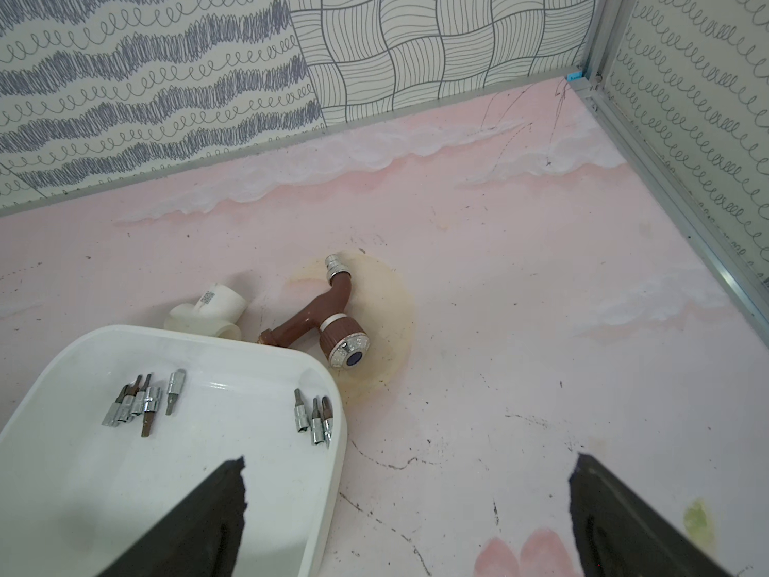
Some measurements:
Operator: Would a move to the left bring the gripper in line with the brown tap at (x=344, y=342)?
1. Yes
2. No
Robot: 1
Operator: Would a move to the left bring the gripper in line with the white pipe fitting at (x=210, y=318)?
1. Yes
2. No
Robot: 1
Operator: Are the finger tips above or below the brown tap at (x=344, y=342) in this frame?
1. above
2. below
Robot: 2
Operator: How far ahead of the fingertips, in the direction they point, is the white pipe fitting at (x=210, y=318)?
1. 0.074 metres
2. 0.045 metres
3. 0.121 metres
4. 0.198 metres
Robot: 4
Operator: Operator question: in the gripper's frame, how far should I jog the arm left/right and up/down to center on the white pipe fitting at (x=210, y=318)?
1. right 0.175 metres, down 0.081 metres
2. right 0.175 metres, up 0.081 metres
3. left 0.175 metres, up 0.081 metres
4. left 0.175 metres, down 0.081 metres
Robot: 4
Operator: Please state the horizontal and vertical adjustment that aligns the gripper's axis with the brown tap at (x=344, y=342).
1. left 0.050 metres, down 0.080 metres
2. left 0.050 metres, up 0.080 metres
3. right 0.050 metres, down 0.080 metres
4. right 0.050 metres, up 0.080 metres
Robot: 1
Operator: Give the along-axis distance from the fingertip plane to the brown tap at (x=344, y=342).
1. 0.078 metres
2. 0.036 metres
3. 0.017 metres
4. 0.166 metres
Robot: 4
